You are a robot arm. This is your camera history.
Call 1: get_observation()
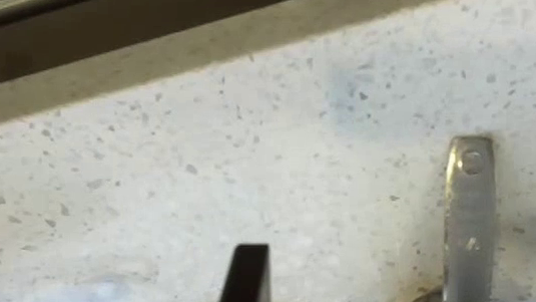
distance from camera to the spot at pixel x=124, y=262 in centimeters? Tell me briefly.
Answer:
Looks like 30 centimetres.
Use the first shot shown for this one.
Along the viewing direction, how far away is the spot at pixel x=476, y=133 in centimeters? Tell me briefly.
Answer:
26 centimetres.
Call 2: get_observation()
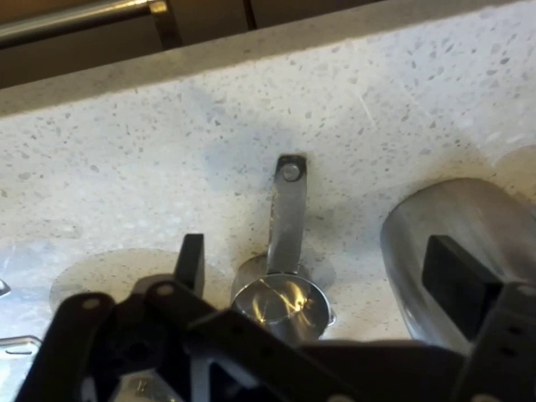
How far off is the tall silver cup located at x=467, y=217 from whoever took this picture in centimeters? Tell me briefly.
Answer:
Somewhere near 22 centimetres.
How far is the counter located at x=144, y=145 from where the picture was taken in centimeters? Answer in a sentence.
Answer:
It's roughly 20 centimetres from the lens.
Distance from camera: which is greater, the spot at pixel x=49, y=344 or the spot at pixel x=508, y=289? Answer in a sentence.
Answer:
The spot at pixel x=508, y=289 is the farther one.
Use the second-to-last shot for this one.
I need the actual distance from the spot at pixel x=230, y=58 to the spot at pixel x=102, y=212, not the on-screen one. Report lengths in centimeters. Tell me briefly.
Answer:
About 8 centimetres, straight-line.
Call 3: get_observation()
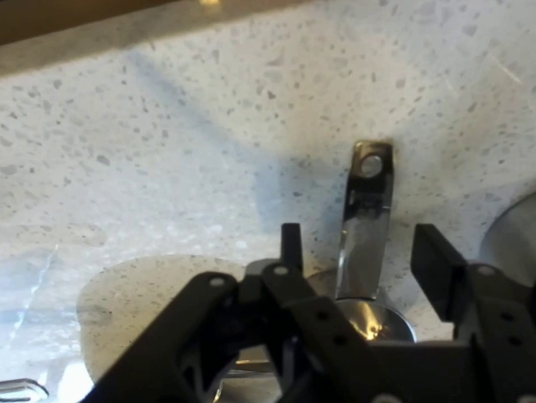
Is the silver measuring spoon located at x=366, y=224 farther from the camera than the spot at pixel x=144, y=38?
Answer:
Yes.
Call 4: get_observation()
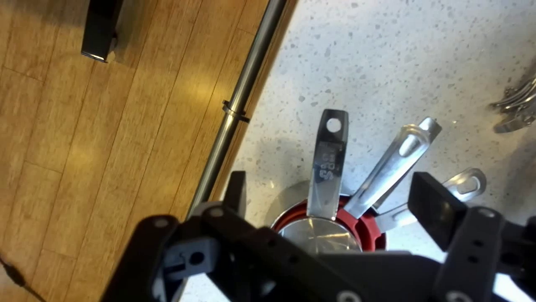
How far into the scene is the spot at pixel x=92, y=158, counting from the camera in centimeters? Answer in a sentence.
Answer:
I'd say 117 centimetres.
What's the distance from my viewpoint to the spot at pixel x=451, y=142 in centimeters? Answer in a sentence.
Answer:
It's roughly 25 centimetres from the lens.
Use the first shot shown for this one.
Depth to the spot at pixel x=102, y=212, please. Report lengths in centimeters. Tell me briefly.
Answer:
Maybe 29 centimetres.
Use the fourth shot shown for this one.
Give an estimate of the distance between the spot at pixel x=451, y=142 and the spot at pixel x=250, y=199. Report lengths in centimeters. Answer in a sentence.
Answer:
It comes to 17 centimetres.
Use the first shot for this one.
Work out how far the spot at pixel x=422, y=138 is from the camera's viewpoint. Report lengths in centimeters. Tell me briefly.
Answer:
Depth: 26 centimetres.
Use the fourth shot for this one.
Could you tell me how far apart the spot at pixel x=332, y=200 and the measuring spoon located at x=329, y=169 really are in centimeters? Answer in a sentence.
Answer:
They're about 2 centimetres apart.
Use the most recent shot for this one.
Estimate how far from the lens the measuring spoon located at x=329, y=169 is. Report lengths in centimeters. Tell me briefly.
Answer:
Close to 17 centimetres.
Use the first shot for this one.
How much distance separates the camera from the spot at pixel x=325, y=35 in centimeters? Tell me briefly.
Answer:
About 24 centimetres.
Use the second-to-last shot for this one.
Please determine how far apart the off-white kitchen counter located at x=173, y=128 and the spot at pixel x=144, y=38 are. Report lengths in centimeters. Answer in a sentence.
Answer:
That's roughly 3 centimetres.
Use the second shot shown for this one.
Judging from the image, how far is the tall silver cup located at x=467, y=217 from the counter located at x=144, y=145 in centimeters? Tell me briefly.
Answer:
Roughly 17 centimetres.
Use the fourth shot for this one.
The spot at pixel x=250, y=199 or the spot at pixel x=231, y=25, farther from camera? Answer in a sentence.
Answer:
The spot at pixel x=231, y=25 is further away.
